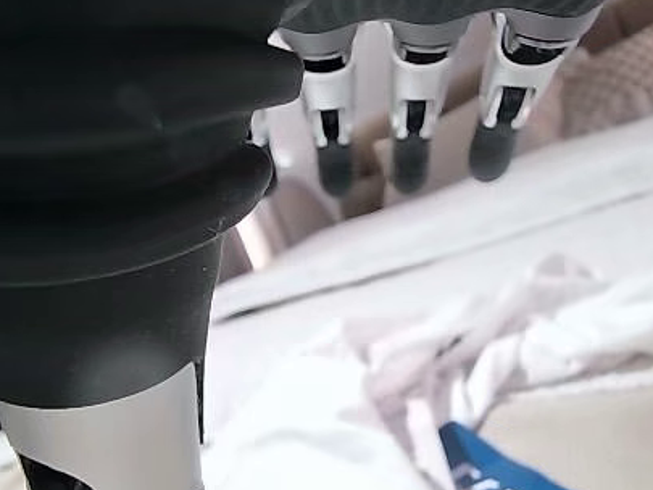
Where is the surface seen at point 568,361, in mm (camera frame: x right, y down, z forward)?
(138, 66, 280)

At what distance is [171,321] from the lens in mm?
63

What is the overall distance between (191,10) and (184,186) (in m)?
0.017

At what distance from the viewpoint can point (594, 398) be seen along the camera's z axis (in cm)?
24.6

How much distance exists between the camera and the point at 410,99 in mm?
161

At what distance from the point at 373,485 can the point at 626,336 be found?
0.570 ft

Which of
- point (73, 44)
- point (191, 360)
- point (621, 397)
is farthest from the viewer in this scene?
point (621, 397)

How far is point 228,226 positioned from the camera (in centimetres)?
6.4

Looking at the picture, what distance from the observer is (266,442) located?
25.2 centimetres

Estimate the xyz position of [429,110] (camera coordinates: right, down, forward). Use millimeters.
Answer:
(32, -41, 164)

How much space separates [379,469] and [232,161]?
0.184m

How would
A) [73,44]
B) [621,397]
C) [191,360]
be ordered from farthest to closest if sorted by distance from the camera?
[621,397] → [191,360] → [73,44]

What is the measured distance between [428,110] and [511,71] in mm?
28

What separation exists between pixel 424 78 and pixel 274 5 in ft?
0.321

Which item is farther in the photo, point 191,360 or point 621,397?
point 621,397

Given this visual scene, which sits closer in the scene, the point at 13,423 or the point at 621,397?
the point at 13,423

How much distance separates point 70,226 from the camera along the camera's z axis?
0.163 ft

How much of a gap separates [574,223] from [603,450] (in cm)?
50.1

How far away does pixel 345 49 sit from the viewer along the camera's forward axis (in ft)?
0.415

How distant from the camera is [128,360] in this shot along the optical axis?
2.42 inches

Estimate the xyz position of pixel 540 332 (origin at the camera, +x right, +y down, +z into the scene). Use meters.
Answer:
(0.139, 0.056, 0.319)

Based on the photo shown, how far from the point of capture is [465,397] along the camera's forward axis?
0.278 metres

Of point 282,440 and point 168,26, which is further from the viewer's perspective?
point 282,440
